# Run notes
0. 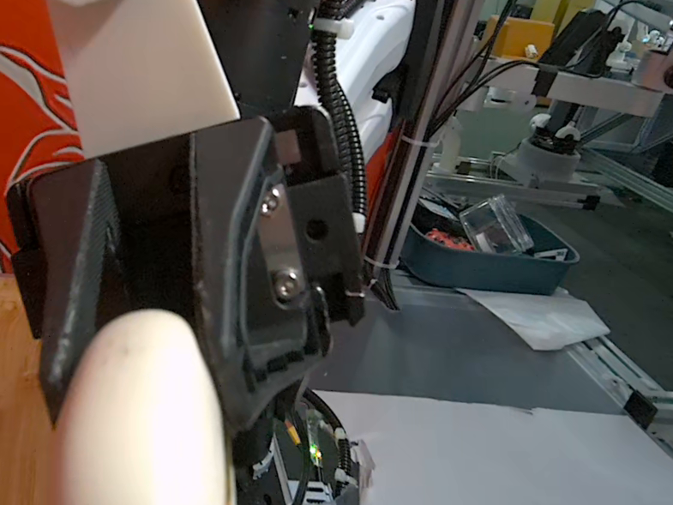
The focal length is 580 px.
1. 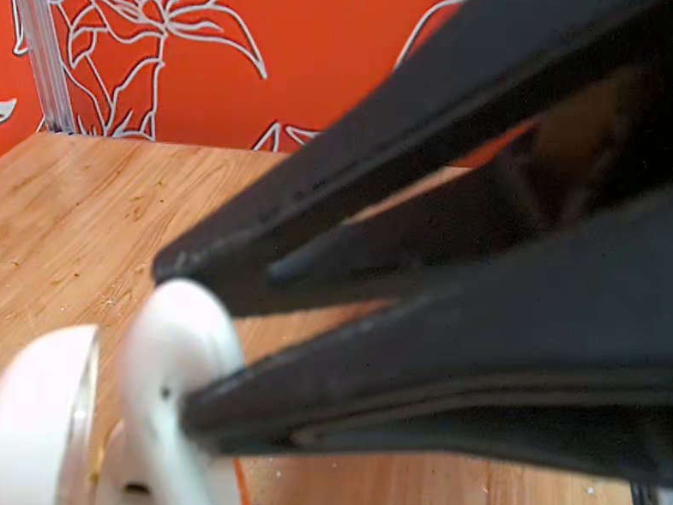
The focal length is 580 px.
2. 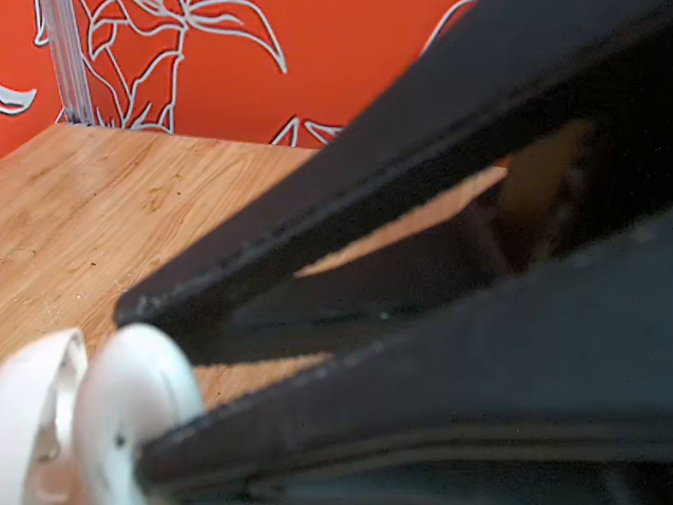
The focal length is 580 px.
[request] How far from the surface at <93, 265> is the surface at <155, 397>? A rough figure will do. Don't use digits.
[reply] fifty centimetres
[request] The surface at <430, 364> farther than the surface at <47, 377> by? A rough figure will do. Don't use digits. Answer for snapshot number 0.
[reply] sixty-three centimetres
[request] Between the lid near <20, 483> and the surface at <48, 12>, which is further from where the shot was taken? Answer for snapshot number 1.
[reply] the surface at <48, 12>
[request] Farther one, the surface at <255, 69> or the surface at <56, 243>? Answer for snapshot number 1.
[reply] the surface at <255, 69>
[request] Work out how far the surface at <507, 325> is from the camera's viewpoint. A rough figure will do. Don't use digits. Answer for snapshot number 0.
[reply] eighty-four centimetres
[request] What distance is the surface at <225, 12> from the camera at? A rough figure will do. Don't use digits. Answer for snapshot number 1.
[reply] seventy-four centimetres
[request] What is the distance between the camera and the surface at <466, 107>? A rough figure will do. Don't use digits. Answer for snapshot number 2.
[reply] seven centimetres
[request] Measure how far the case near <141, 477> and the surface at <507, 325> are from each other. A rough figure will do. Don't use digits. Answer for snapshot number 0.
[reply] eighty-one centimetres
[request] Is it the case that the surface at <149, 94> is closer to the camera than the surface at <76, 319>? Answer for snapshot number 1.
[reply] no
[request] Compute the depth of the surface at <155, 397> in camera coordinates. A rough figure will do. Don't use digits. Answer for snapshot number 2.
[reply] seven centimetres
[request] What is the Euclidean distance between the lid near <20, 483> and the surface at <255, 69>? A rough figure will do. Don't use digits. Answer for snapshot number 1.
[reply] seventy-seven centimetres
